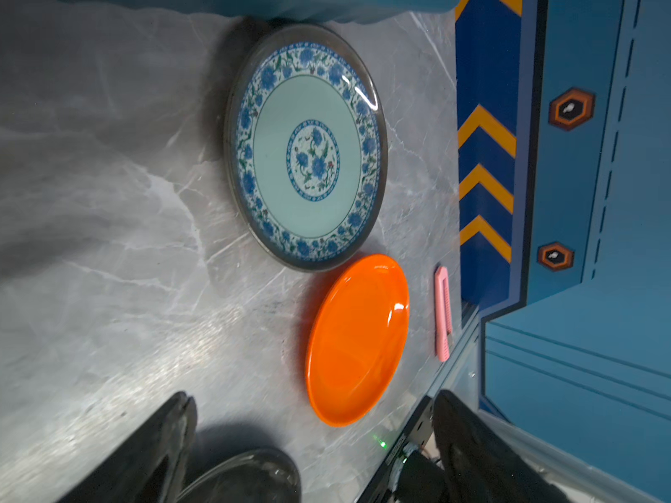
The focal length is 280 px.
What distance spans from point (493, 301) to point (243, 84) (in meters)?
0.560

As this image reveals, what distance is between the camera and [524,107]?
0.407 m

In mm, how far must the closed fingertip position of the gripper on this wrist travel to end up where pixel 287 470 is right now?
160

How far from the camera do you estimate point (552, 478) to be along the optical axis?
0.606 meters

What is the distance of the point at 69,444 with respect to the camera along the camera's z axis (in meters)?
0.125

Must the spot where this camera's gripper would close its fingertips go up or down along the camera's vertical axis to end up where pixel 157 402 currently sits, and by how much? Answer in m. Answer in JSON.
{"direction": "down", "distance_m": 0.030}

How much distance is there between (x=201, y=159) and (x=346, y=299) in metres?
0.160

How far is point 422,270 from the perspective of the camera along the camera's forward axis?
37.6cm

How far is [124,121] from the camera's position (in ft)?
0.403

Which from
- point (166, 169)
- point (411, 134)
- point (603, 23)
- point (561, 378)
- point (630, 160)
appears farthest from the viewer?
point (561, 378)

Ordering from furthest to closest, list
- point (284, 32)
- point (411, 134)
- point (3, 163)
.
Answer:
point (411, 134), point (284, 32), point (3, 163)

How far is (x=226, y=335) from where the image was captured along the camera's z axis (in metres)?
0.179

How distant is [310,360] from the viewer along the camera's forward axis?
22.4 centimetres

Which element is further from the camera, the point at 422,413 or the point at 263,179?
the point at 422,413

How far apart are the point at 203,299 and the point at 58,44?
12.5 cm

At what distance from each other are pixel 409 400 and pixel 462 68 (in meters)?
0.457

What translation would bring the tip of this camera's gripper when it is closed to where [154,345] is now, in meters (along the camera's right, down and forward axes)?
(-0.090, -0.002, 0.052)

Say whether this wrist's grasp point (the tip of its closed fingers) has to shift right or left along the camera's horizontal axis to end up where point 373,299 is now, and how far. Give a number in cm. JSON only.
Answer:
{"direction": "right", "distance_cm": 4.5}

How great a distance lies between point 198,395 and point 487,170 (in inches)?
19.15

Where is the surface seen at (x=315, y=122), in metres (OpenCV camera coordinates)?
(-0.016, -0.090, 0.208)

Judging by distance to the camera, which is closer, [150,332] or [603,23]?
[150,332]

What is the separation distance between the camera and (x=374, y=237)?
0.944 ft

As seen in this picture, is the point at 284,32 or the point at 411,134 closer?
the point at 284,32

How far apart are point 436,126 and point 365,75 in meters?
0.163

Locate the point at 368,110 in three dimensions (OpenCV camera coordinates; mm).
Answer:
(26, -110, 236)

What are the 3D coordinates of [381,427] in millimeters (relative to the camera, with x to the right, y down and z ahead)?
(55, 203, 357)

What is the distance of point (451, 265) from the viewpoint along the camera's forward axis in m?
0.446
